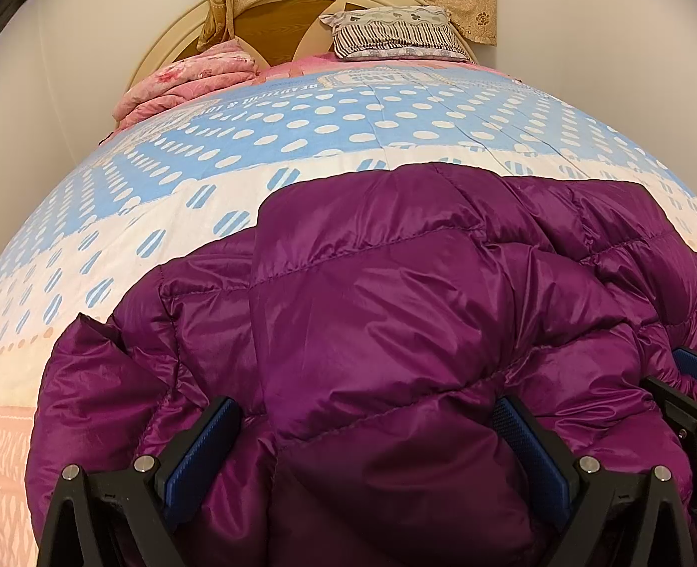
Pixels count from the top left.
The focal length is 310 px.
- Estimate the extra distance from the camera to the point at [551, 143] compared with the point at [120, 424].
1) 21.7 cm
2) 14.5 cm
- 1) 21.7 cm
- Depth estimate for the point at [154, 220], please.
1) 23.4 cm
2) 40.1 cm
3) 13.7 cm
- 1) 23.4 cm
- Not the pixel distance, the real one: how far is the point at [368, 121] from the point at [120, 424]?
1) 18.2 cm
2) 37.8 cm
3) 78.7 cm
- 2) 37.8 cm
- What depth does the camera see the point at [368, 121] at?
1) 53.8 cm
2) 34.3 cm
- 2) 34.3 cm
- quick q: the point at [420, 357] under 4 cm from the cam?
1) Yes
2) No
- 2) No
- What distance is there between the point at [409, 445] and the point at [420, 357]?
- 2.5 cm
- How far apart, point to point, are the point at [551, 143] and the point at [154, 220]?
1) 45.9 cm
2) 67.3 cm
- 1) 45.9 cm
